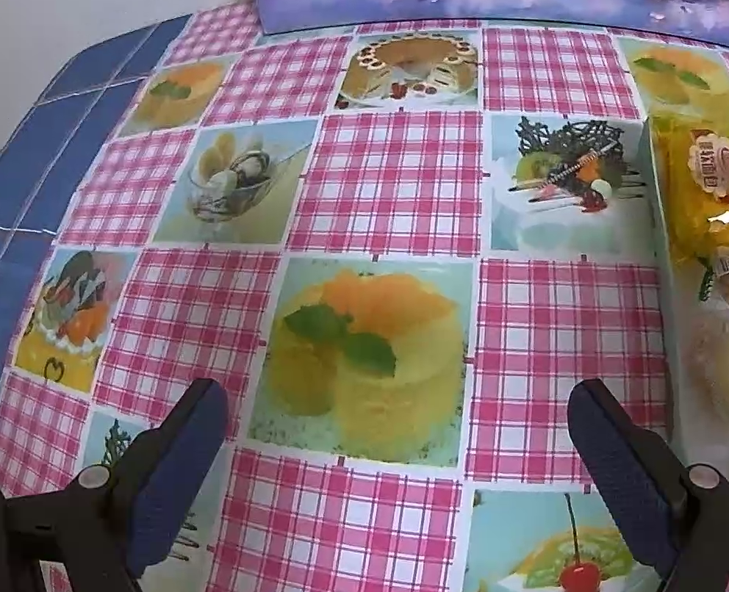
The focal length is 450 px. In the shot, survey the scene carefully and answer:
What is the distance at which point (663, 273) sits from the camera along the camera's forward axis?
0.203m

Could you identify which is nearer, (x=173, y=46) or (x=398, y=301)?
(x=398, y=301)

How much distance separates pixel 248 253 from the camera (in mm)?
290

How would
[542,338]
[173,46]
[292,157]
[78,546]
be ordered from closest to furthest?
[78,546], [542,338], [292,157], [173,46]

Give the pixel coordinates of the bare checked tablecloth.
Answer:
(397, 195)

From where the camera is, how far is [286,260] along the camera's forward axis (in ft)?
0.921

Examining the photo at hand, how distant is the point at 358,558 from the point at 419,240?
0.593 ft

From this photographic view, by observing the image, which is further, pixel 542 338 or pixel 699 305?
pixel 542 338

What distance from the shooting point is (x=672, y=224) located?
0.203 meters

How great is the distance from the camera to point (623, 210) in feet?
0.796

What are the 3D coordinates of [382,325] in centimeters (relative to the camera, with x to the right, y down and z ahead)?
(1.0, 1.6, 24.7)

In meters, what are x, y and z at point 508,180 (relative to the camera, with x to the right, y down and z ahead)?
(0.092, -0.073, 0.270)

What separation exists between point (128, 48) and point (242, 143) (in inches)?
14.73

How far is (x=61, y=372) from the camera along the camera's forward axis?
0.283 m

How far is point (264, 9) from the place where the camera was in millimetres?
396

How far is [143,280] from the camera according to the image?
30.2 centimetres

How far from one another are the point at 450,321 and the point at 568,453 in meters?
0.094

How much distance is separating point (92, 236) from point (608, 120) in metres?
0.428
